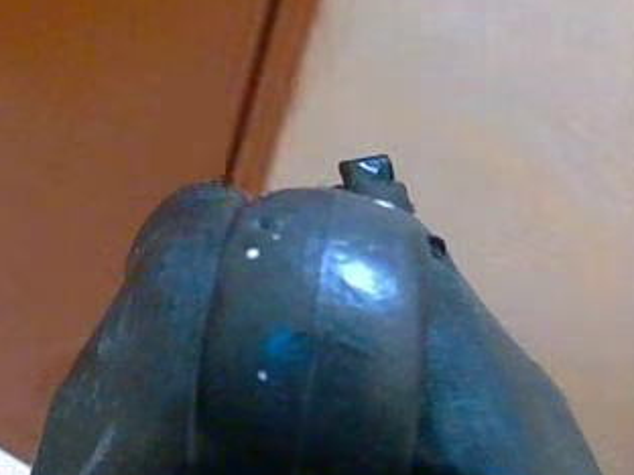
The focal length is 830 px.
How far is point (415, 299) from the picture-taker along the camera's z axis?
6.4 cm

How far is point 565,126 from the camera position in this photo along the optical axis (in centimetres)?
59.1

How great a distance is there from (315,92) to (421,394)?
0.61 metres

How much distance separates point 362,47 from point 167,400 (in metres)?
0.58

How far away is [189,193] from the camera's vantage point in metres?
0.08

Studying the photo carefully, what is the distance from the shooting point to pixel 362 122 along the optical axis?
0.65 metres

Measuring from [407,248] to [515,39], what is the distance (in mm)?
543

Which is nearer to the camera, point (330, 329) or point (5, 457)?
point (330, 329)

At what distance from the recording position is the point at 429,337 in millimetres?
66

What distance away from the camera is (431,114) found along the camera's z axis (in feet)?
2.04

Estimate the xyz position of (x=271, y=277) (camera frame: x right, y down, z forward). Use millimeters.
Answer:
(-3, 3, 61)

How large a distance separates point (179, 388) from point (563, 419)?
30mm

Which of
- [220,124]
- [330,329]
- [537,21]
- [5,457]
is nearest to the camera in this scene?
[330,329]

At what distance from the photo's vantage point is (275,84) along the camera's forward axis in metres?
0.67

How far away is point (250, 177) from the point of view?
2.345 ft

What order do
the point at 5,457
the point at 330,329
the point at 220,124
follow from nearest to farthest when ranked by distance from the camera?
the point at 330,329
the point at 220,124
the point at 5,457

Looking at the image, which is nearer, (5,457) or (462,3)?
(462,3)

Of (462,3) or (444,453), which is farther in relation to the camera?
(462,3)

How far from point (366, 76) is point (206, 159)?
173mm

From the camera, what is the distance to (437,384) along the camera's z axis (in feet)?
0.21

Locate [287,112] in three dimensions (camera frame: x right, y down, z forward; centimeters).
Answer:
(-2.5, -10.3, 67.3)

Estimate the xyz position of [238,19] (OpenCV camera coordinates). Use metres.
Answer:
(-0.063, -0.176, 0.647)
